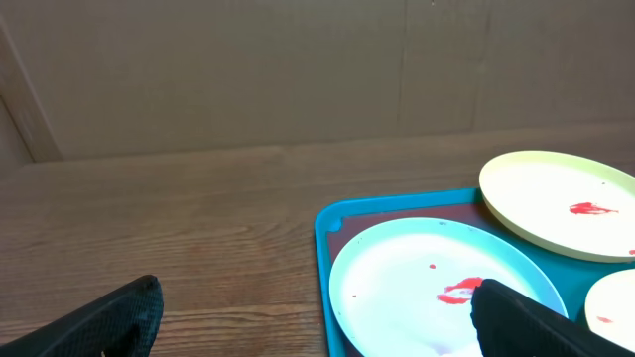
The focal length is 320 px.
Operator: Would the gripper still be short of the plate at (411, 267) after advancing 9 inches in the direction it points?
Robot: no
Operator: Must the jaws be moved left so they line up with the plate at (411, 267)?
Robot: no
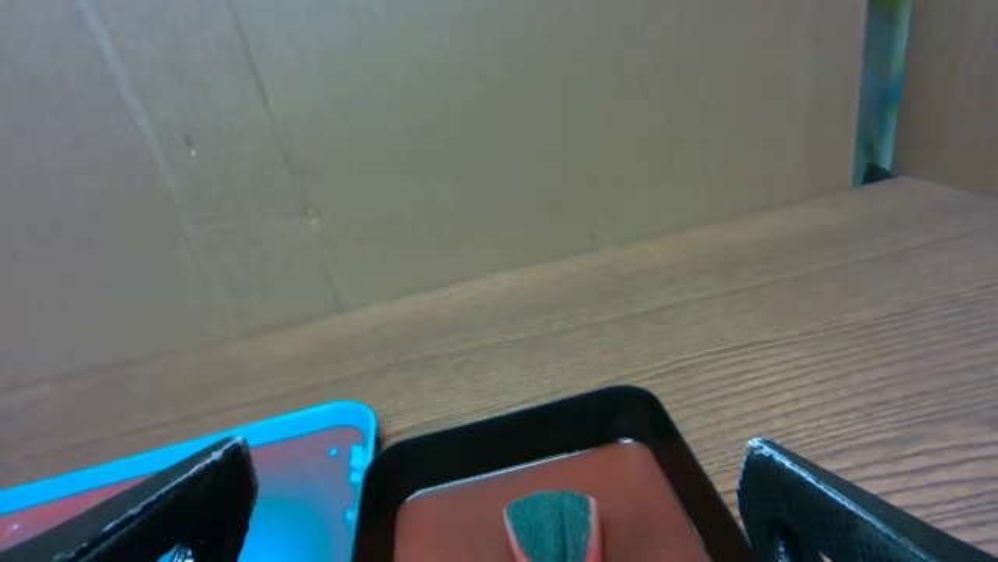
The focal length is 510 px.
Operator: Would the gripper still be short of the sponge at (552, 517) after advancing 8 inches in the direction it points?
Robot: no
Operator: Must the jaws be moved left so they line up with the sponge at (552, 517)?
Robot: no
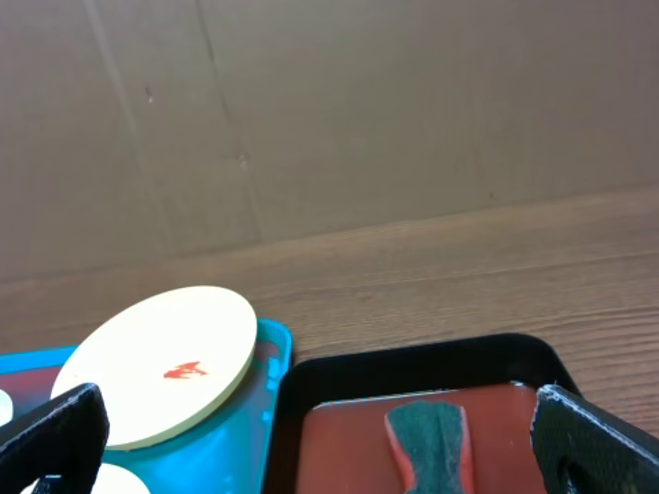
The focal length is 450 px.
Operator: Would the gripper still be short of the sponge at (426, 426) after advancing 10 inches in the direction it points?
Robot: no
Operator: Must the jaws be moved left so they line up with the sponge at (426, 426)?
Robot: no
